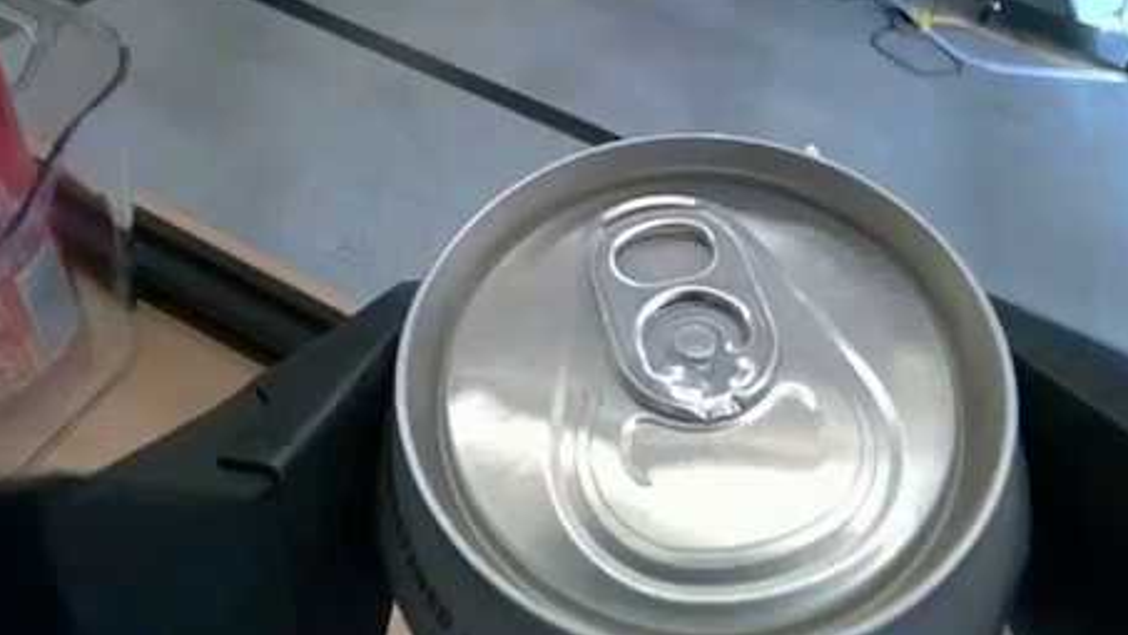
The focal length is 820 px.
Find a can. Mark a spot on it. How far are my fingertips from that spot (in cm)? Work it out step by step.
Where the fingertips would meet: pixel (694, 337), depth ≈ 10.9 cm
Can: pixel (705, 461), depth ≈ 7.6 cm
Forward = object depth − fingertip depth = 7.6 − 10.9 = -3.3 cm
Right of the fingertips ≈ -0.2 cm
Down from the fingertips ≈ 0.6 cm
Total distance = √(forward² + right² + down²) = √((-3.3)² + (-0.2)² + 0.6²) = 3.4 cm
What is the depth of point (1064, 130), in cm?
223.1
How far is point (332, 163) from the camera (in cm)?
150.1
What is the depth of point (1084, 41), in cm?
256.5
